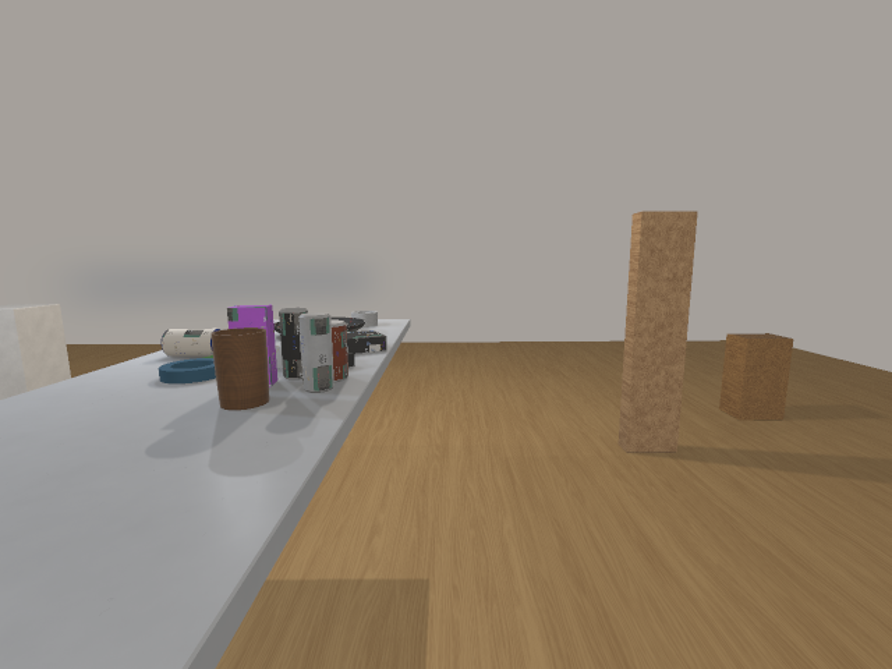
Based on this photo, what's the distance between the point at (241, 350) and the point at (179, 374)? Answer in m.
0.253

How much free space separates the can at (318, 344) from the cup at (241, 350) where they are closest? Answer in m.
0.056

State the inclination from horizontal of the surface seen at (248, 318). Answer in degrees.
90

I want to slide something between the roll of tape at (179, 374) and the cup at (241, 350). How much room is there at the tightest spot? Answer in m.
0.154

